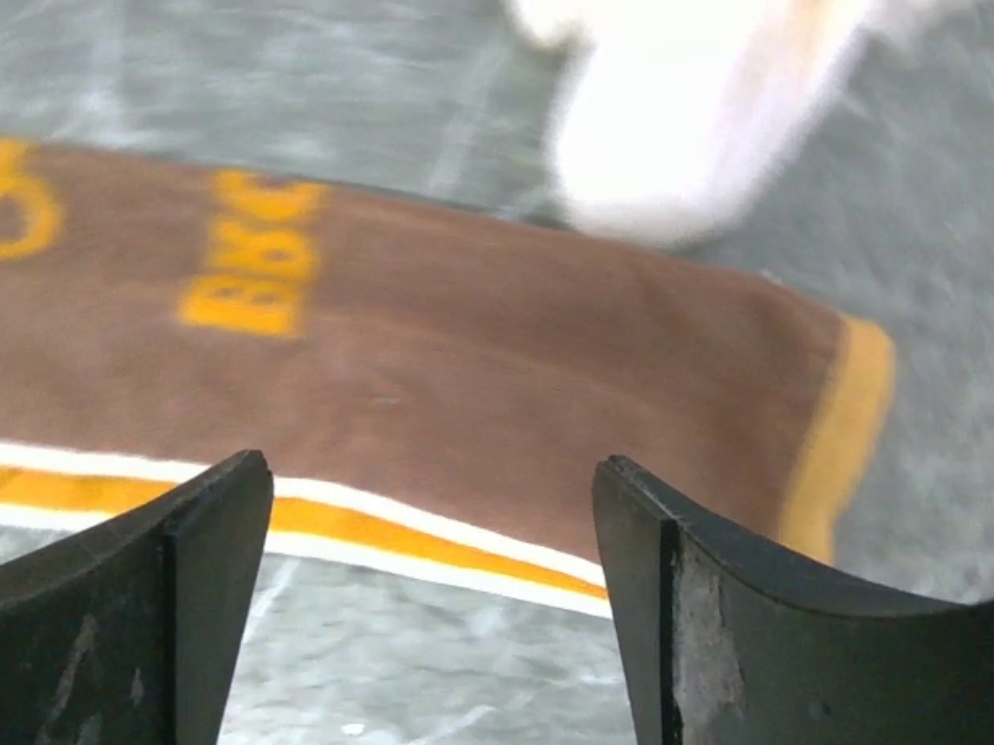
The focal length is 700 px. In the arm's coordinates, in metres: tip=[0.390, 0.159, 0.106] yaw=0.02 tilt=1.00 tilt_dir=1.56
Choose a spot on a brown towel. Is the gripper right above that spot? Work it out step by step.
Brown towel: at (60, 299)
Spot straight below the gripper: (432, 475)
Offset right in the image ≈ -0.128 m
Offset up in the image ≈ 0.060 m
Image right, in the arm's axes = (cos(yaw), sin(yaw)) = (cos(0.02), sin(0.02)) = (1.000, 0.020)
Image up, in the arm's axes = (-sin(yaw), cos(yaw)) = (-0.020, 1.000)
Move = offset right · image right + offset up · image up = -0.128 · (1.000, 0.020) + 0.060 · (-0.020, 1.000) = (-0.129, 0.057) m
New position = tip + move = (0.390, 0.159) + (-0.129, 0.057) = (0.261, 0.216) m
Length of the move = √((-0.129)² + 0.057²) = 0.141 m
Lined up (within 0.02 m)? 0.141 ≥ 0.02, so no
